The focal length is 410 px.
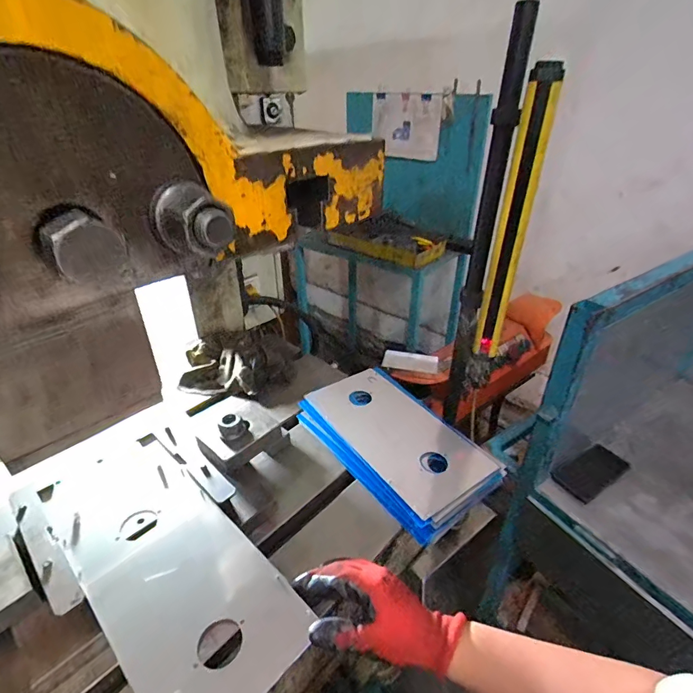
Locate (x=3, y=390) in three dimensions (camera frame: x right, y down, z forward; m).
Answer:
(-0.301, 0.039, 0.358)

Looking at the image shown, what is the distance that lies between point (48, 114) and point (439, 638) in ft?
1.609

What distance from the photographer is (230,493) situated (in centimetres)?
50.3

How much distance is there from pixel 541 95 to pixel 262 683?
625mm

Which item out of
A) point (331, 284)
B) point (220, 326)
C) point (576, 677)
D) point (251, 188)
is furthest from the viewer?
point (331, 284)

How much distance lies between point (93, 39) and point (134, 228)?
8.0 cm

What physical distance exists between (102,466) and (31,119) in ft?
1.619

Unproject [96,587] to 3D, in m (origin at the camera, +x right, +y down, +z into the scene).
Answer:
(-0.247, 0.239, 0.402)

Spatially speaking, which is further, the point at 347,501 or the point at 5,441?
the point at 347,501

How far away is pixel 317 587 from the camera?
1.369 feet

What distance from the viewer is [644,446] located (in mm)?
992

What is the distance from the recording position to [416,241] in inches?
57.51

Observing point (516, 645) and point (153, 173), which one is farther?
point (516, 645)

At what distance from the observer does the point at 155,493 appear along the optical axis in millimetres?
507

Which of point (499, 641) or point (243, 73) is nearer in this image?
point (499, 641)

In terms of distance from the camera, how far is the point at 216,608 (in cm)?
39.3

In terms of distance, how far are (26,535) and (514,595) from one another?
1.168 meters

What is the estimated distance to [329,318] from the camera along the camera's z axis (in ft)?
8.733

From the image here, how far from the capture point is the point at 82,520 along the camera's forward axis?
18.61 inches

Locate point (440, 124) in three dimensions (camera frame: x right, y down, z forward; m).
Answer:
(0.325, -0.767, 1.408)

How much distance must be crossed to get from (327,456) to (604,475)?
65.1cm

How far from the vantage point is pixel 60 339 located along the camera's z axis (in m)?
0.378

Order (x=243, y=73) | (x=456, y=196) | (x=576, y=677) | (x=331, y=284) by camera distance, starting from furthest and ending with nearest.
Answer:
(x=331, y=284), (x=456, y=196), (x=243, y=73), (x=576, y=677)
